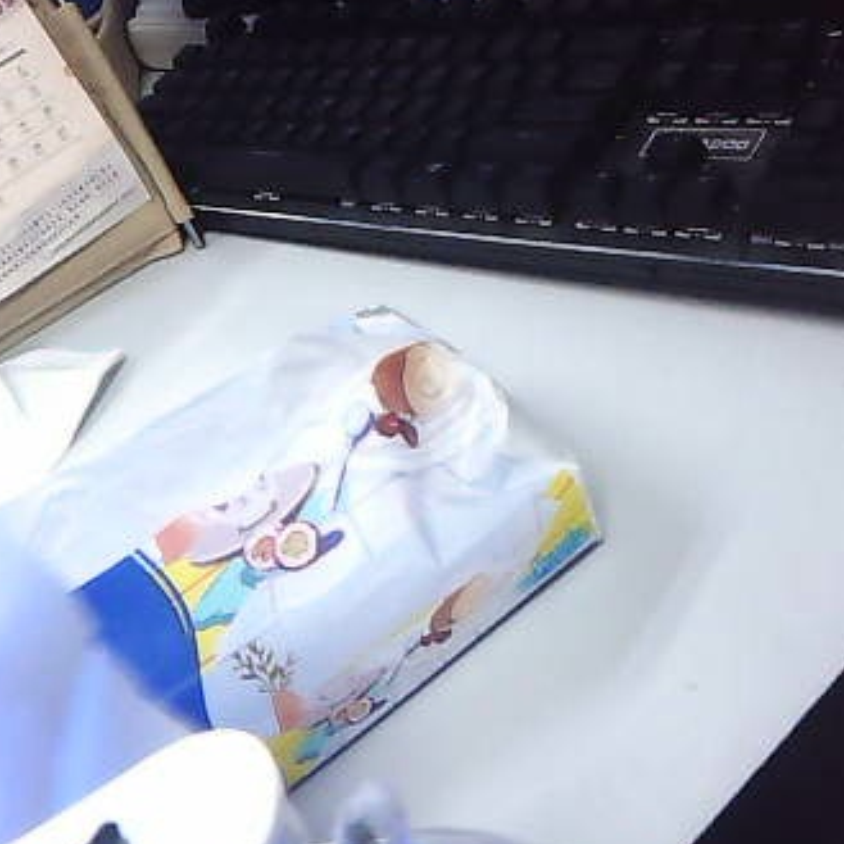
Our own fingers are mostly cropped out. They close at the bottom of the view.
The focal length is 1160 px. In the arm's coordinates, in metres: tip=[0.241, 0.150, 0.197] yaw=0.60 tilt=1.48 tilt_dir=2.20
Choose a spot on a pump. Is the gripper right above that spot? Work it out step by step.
Pump: pixel (191, 840)
Where the gripper would land: below the picture
Offset right in the picture ≈ -0.016 m
Offset up in the picture ≈ 0.016 m
Picture right, in the arm's axes = (cos(yaw), sin(yaw)) = (cos(0.60), sin(0.60)) = (0.825, 0.565)
Picture up, in the arm's axes = (-sin(yaw), cos(yaw)) = (-0.565, 0.825)
Move = offset right × picture right + offset up × picture up = -0.016 × (0.825, 0.565) + 0.016 × (-0.565, 0.825) = (-0.022, 0.004) m
New position = tip + move = (0.241, 0.150) + (-0.022, 0.004) = (0.219, 0.154) m
Distance to move = √((-0.022)² + 0.004²) = 0.022 m
Lined up (within 0.02 m)? 0.022 ≥ 0.02, so no
